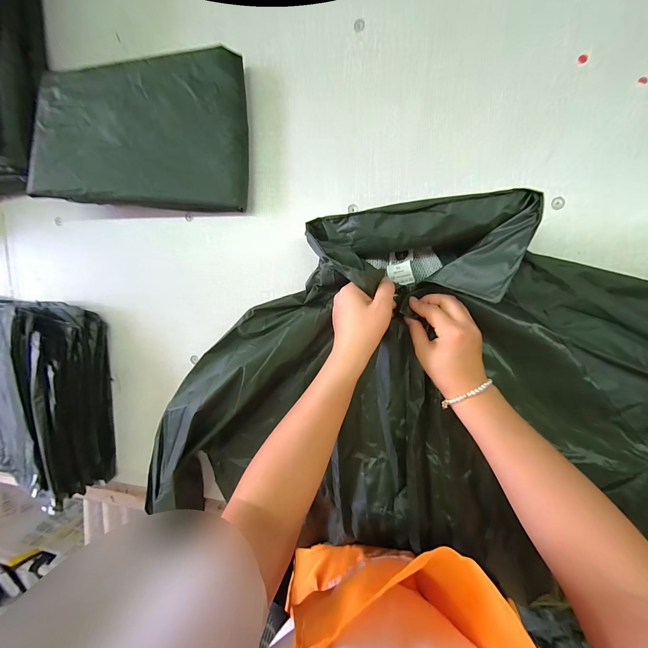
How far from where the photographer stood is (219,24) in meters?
0.389

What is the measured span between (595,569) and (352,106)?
532mm

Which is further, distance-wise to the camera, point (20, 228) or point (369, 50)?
point (20, 228)

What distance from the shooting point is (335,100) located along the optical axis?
36.4 centimetres

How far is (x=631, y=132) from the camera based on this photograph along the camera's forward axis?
31.0 cm

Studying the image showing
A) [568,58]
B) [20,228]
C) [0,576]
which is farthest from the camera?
[0,576]

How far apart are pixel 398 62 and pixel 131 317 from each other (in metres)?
0.541

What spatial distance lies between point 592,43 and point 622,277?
261 mm

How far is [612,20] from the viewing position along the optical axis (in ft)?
0.993

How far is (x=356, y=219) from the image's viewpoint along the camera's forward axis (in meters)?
0.322

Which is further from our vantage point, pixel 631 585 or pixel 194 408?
pixel 194 408

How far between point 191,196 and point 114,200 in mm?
109

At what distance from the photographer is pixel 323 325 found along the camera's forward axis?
36.7cm

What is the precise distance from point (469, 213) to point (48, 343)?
596mm

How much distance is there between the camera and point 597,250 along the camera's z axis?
0.322 metres

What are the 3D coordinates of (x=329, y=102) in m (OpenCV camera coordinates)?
(0.008, -0.294, 0.366)

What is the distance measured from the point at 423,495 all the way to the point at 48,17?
2.951 feet

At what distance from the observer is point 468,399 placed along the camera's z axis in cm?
29.7

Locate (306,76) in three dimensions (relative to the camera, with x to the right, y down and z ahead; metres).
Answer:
(-0.023, -0.329, 0.366)

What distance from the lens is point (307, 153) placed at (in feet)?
1.240

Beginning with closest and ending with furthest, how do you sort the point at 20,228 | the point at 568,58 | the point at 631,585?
the point at 631,585 < the point at 568,58 < the point at 20,228

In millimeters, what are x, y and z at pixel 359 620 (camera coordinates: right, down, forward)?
(27, 225, 209)

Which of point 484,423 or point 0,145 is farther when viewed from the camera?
point 0,145
